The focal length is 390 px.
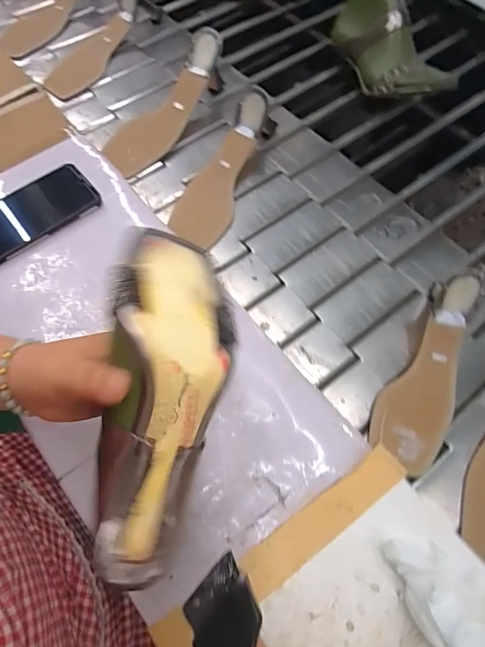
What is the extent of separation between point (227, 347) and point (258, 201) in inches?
14.21

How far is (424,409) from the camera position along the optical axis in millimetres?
439

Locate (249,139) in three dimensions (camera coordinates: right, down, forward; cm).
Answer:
(0.6, -25.1, 56.3)

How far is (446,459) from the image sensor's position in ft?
1.477

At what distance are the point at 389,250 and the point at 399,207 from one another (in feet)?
0.257

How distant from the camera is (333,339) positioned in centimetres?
47.8

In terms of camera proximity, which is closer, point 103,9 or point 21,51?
point 21,51

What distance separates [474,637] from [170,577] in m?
0.221

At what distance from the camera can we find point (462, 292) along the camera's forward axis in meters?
0.445

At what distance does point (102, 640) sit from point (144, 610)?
6.3 centimetres

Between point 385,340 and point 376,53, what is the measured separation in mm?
460

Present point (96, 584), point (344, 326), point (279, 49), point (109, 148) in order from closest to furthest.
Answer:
point (96, 584), point (344, 326), point (109, 148), point (279, 49)

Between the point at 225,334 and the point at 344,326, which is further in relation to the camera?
the point at 344,326

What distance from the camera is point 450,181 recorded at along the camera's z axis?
0.870 metres

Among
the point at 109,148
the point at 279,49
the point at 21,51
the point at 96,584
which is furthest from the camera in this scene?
the point at 279,49

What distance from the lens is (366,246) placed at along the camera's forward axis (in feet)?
1.797

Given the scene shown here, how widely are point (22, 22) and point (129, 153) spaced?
0.400m

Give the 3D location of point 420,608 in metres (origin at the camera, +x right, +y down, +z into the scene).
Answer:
(0.129, 0.211, 0.293)

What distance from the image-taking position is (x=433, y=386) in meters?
0.447

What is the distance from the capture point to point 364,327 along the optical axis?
49.0cm

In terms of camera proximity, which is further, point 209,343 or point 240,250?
point 240,250

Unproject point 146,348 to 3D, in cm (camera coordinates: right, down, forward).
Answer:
(-5.9, 1.6, 23.3)

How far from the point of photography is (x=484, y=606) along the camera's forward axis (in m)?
0.303
